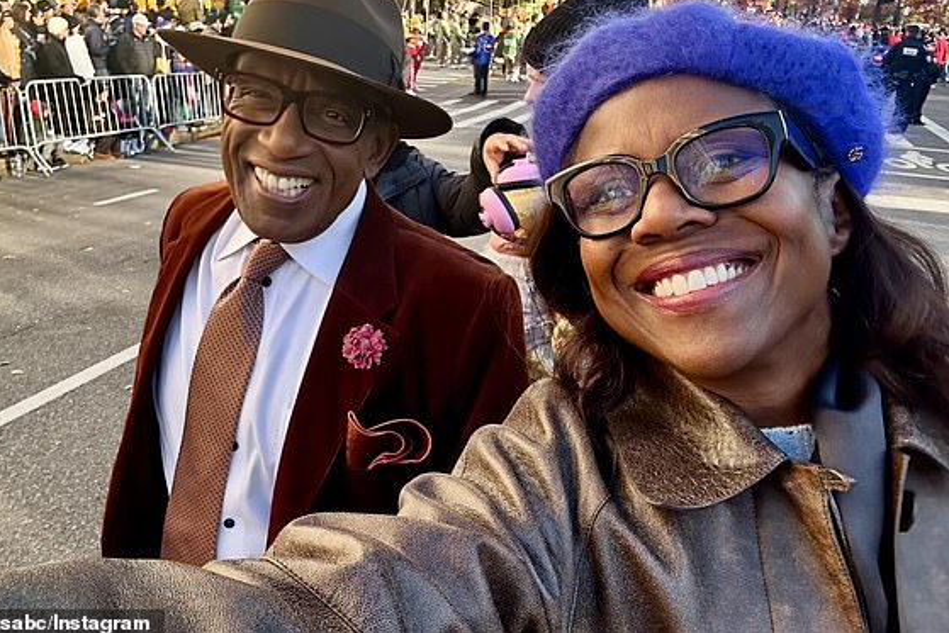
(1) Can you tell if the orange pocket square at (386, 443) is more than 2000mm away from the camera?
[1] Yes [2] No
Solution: 2
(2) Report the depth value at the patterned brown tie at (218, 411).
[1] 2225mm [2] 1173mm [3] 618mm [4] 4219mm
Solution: 2
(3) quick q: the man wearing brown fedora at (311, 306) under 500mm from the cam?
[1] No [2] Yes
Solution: 1
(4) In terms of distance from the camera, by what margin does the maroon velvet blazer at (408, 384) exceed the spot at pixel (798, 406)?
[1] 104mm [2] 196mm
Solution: 2
